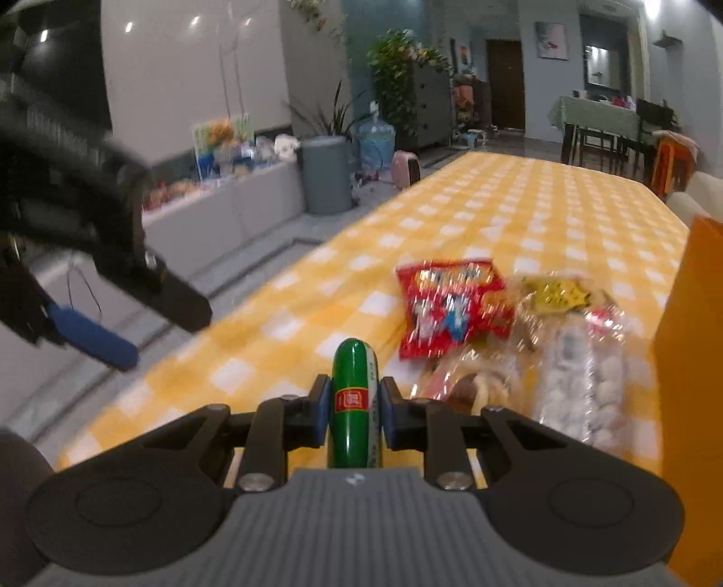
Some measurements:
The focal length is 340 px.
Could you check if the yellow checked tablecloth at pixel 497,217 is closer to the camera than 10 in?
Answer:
no
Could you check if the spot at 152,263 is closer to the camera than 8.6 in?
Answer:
yes
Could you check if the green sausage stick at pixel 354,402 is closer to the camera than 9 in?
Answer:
yes
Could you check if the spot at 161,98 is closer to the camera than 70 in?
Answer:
yes
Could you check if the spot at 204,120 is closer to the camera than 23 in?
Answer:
no
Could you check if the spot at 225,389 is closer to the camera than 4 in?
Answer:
no
